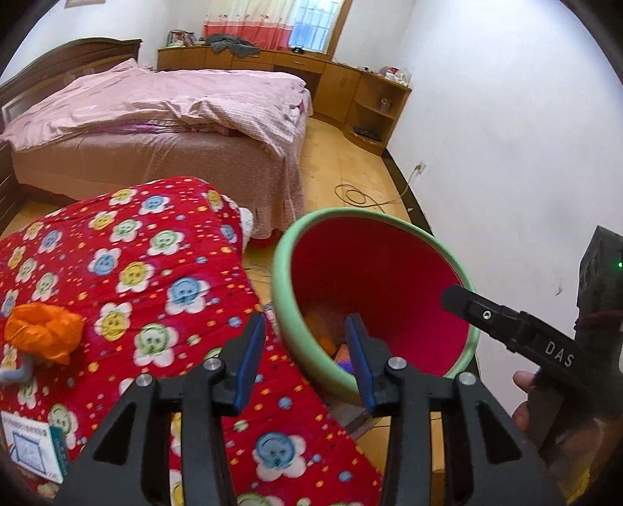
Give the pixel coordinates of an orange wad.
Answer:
[323, 331]

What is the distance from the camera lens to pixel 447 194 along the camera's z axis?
1183 millimetres

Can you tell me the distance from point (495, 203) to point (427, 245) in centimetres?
87.1

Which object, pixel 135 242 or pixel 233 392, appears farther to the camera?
pixel 135 242

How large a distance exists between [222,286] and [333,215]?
16.0cm

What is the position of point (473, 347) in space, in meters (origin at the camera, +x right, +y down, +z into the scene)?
(0.178, 0.097, 0.201)

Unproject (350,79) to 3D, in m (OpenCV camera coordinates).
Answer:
(0.474, -2.029, 2.145)

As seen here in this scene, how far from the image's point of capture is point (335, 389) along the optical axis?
167 millimetres

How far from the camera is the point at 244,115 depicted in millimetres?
616

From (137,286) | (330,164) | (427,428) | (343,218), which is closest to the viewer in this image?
(427,428)

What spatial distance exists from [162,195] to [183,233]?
85 mm

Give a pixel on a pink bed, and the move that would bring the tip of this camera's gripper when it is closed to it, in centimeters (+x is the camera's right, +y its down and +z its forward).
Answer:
(156, 117), offset (-54.2, -53.2, 48.3)

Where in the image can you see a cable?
[358, 195]

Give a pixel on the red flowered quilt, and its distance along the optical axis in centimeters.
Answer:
(156,273), 19.1 centimeters

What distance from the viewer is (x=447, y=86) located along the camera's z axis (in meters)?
1.14

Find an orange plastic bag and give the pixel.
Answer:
(45, 333)

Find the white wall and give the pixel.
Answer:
(506, 156)

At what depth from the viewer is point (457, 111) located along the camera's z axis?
107.4 centimetres

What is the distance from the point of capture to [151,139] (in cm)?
62.0

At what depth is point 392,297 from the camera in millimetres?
379

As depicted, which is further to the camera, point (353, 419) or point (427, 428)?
point (353, 419)

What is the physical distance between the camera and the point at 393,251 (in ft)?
1.11

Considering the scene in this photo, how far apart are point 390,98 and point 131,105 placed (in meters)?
2.34
